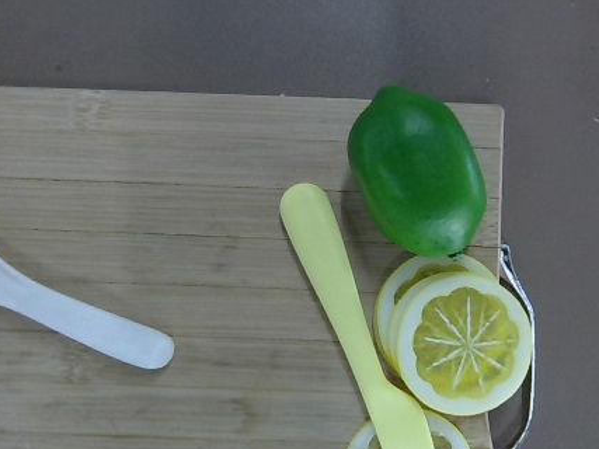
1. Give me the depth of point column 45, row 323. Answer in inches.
approx. 11.0 in
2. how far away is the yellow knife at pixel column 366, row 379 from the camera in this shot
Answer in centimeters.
approx. 27.6 cm
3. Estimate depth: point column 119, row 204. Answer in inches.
approx. 11.8 in
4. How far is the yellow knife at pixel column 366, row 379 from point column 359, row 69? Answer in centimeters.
approx. 14.5 cm
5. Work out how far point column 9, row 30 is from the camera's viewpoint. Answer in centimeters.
approx. 32.5 cm
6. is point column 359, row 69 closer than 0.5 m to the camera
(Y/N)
Y
